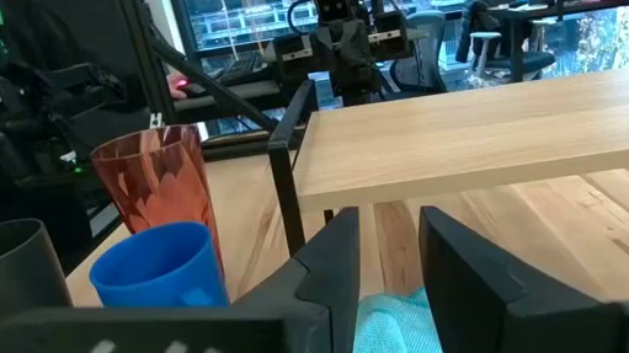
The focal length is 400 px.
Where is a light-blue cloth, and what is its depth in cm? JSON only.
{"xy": [395, 338], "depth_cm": 25.1}
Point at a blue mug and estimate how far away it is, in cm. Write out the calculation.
Location: (177, 281)
Opposite edges: (92, 266), (216, 264)
Apparent size = sqrt((216 - 92)^2 + (266 - 264)^2) = 124 px
Real size ≈ 9.2 cm
Distance = focal length * real size / apparent size = 400 * 9.2 / 124 = 29.7 cm
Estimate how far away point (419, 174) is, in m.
0.239
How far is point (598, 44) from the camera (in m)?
3.013
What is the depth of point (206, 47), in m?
3.543
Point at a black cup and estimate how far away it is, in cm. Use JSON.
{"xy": [10, 282], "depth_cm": 25.1}
